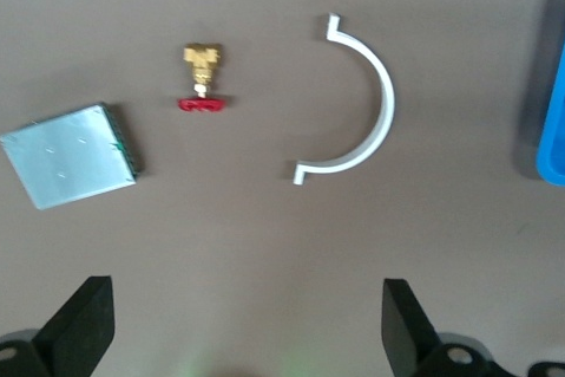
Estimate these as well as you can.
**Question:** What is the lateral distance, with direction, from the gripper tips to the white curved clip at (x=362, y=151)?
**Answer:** 4.3 inches to the right

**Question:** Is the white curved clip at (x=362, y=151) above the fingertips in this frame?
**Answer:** yep

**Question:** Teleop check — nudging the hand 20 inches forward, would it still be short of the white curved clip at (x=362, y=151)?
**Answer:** nope

